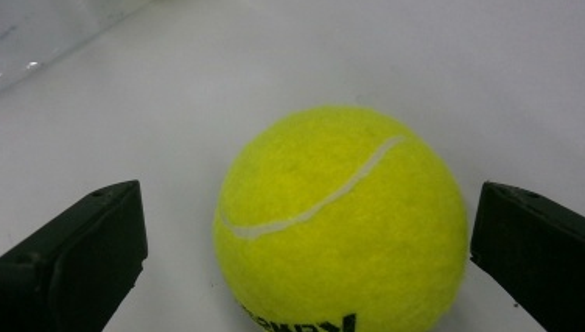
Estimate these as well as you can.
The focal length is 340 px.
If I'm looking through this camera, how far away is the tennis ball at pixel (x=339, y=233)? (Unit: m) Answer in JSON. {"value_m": 0.064}
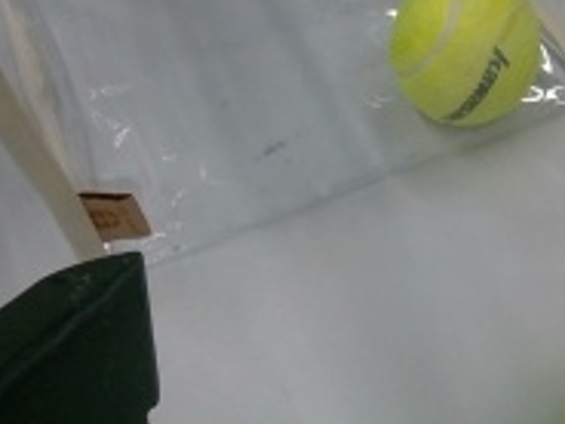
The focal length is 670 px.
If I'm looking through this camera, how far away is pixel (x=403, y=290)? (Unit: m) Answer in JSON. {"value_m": 0.269}
